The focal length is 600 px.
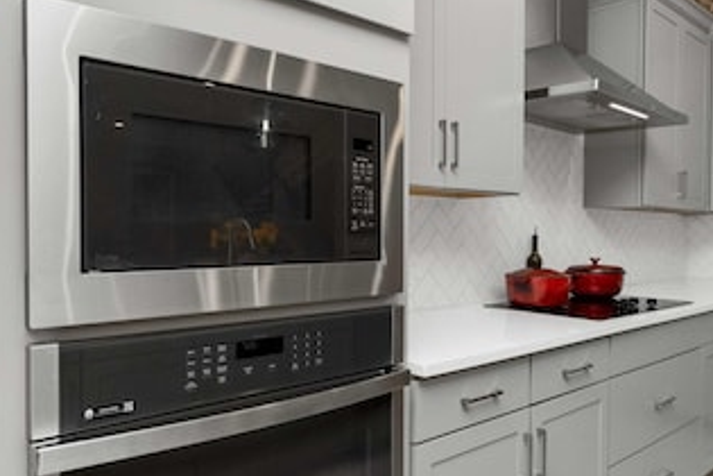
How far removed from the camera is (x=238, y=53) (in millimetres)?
1114

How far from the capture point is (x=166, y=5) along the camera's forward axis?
1.07 metres

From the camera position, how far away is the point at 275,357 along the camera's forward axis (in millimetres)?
1182

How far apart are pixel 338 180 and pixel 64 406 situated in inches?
26.2

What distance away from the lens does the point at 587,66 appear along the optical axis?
2.40 meters

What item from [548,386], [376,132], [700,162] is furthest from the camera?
[700,162]

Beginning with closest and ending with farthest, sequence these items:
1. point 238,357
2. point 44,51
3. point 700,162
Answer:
point 44,51 < point 238,357 < point 700,162

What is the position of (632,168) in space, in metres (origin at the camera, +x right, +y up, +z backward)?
(1.45, 0.36, -3.11)

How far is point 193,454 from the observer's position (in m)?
1.09

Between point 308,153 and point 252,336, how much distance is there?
0.39 metres

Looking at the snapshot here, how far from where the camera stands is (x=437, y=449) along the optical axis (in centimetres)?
151

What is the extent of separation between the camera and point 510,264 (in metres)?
2.81

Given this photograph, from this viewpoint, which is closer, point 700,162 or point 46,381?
point 46,381

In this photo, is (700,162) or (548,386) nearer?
(548,386)

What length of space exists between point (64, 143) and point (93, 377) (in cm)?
37

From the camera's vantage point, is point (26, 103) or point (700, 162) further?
point (700, 162)

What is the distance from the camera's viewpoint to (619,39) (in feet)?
10.4

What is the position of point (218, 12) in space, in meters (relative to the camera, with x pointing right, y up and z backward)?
(-0.26, 0.42, -1.13)

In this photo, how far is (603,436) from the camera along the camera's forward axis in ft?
6.79

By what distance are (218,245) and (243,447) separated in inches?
15.6

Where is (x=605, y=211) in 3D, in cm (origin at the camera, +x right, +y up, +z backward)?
(145, 15, -344)

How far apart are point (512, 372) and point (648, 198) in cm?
189

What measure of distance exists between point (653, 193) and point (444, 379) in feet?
7.22
